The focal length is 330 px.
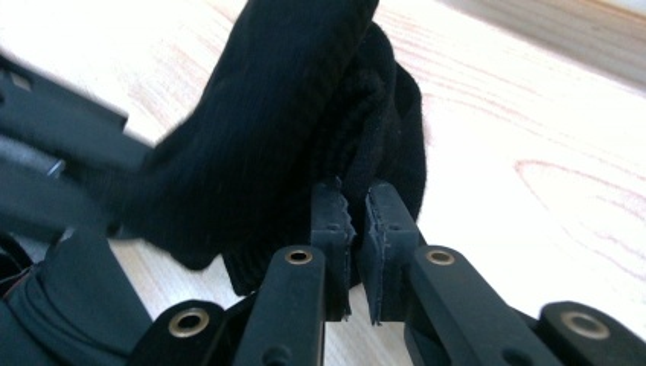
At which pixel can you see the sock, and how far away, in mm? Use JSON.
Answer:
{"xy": [291, 115], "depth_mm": 69}

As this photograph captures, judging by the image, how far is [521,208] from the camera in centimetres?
10.4

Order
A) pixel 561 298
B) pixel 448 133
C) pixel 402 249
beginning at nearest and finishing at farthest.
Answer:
pixel 402 249
pixel 561 298
pixel 448 133

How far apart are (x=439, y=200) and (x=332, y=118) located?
0.051 meters

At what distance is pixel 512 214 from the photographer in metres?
0.104

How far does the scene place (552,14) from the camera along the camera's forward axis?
4.87 inches

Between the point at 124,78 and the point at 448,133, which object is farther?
the point at 124,78

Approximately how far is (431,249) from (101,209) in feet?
0.210

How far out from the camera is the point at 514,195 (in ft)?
0.348

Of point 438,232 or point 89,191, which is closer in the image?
point 89,191

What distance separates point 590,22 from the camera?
11.8cm

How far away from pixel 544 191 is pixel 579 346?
0.075 meters

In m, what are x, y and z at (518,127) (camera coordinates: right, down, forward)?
(0.068, -0.019, 0.113)

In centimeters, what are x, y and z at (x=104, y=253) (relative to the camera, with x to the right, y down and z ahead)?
(-14.9, 4.8, 22.4)

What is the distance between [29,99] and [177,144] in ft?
0.090

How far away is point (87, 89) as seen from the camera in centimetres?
19.2

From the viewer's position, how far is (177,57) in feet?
0.588

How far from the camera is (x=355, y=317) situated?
0.107m
